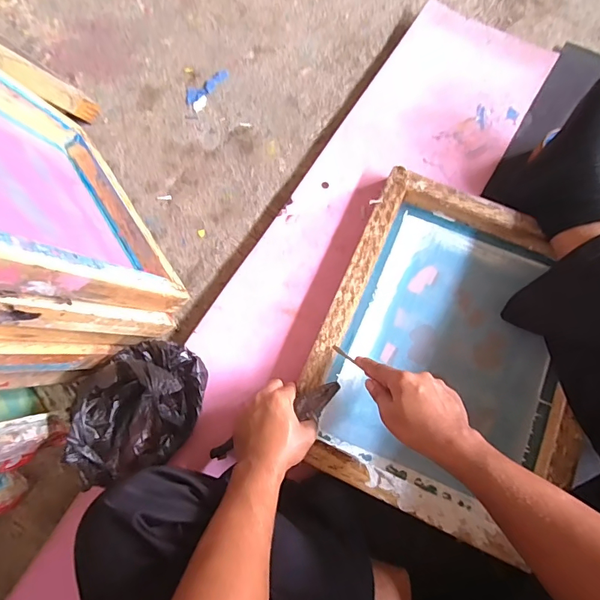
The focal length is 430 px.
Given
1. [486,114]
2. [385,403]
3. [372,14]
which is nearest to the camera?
[385,403]

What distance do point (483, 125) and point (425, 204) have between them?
0.681 ft

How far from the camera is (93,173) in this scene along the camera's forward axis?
0.701m

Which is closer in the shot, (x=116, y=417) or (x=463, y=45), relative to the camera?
(x=116, y=417)

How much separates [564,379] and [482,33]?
25.56 inches

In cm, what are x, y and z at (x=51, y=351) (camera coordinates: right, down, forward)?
(-29.7, 6.1, 51.2)

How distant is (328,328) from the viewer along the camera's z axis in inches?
24.57

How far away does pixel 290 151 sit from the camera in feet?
2.540

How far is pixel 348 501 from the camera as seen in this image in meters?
0.571

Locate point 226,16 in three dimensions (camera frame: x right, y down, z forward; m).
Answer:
(-0.147, -0.568, 0.869)

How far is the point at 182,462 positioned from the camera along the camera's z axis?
585mm

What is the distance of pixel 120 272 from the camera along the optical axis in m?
0.527

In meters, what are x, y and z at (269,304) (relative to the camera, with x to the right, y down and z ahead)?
(-0.048, 0.007, 0.672)

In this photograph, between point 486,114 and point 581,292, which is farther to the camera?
point 486,114

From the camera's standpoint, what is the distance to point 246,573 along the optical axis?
37.4cm

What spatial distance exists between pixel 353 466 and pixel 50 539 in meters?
0.413

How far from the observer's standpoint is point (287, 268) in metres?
0.689

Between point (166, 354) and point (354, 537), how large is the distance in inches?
13.47

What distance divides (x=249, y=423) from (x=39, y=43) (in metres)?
0.852

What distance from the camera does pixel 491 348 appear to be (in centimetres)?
64.1

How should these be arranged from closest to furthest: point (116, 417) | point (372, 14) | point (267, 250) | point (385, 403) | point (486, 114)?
point (385, 403) < point (116, 417) < point (267, 250) < point (486, 114) < point (372, 14)

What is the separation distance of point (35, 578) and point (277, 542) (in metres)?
0.338
